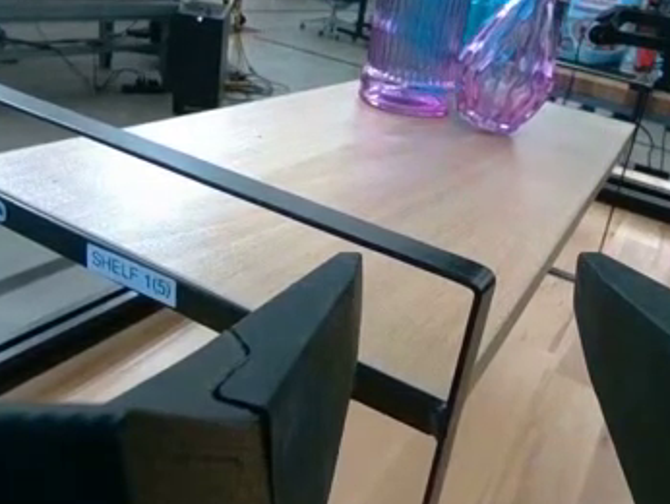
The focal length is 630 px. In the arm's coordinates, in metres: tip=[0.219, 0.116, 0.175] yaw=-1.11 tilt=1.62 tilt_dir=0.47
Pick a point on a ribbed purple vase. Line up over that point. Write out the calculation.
Ribbed purple vase: pixel (417, 12)
Where the gripper would land: (437, 477)
Gap right in the image ≈ -0.020 m
Gap up in the image ≈ 0.290 m
Image right, in the arm's axes = (cos(yaw), sin(yaw)) = (cos(-1.11), sin(-1.11)) = (0.445, -0.896)
Image up, in the arm's axes = (-sin(yaw), cos(yaw)) = (0.896, 0.445)
Move = gap right × image right + gap up × image up = -0.020 × (0.445, -0.896) + 0.290 × (0.896, 0.445) = (0.251, 0.147) m
Goal = tip + move = (0.219, 0.116) + (0.251, 0.147) = (0.470, 0.263) m
Length of the move = √(0.251² + 0.147²) = 0.291 m
Lined up before the move (within 0.02 m)? 0.291 ≥ 0.02, so no
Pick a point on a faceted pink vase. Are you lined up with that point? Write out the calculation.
Faceted pink vase: pixel (512, 55)
Where the gripper would land: (437, 477)
Gap right in the image ≈ 0.039 m
Gap up in the image ≈ 0.274 m
Image right, in the arm's axes = (cos(yaw), sin(yaw)) = (cos(-1.11), sin(-1.11)) = (0.445, -0.896)
Image up, in the arm's axes = (-sin(yaw), cos(yaw)) = (0.896, 0.445)
Move = gap right × image right + gap up × image up = 0.039 × (0.445, -0.896) + 0.274 × (0.896, 0.445) = (0.263, 0.087) m
Goal = tip + move = (0.219, 0.116) + (0.263, 0.087) = (0.482, 0.203) m
Length of the move = √(0.263² + 0.087²) = 0.277 m
Lined up (within 0.02 m)? 0.277 ≥ 0.02, so no
